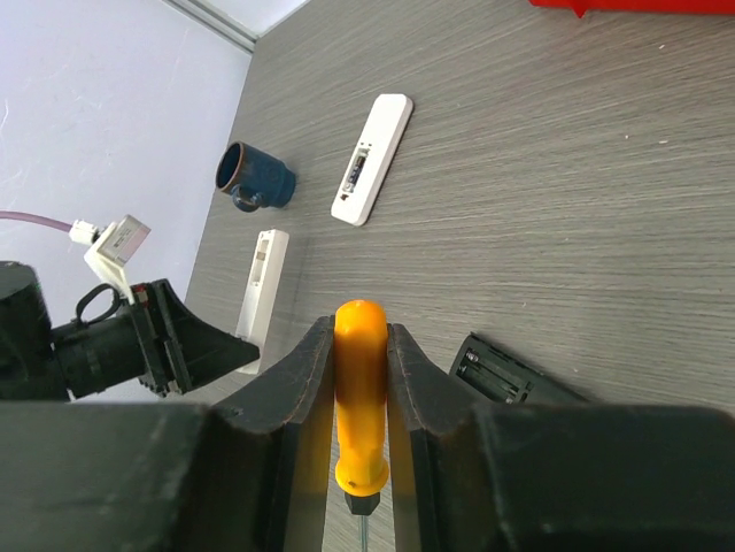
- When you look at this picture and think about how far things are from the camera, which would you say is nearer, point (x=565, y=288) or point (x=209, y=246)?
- point (x=565, y=288)
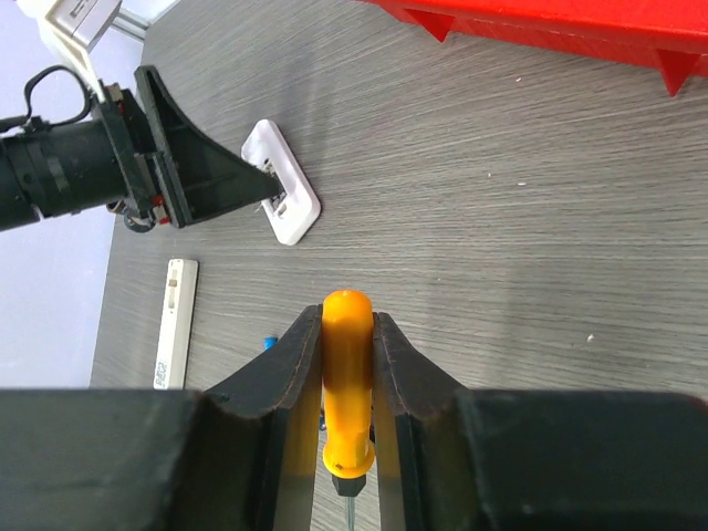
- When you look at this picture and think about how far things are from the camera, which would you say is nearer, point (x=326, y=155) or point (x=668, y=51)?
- point (x=668, y=51)
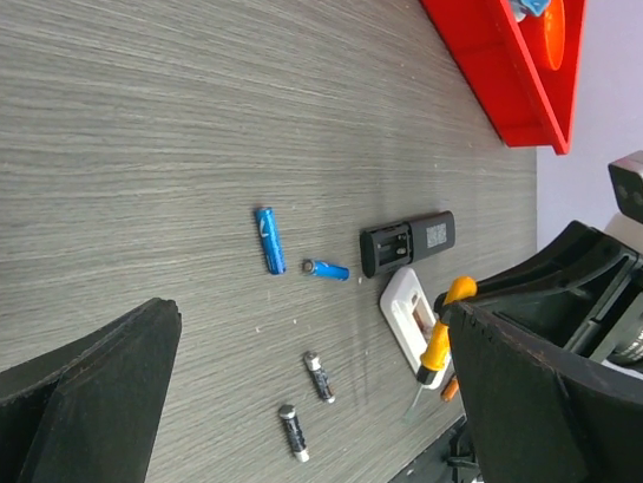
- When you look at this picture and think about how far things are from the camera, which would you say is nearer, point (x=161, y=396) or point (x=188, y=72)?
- point (x=161, y=396)
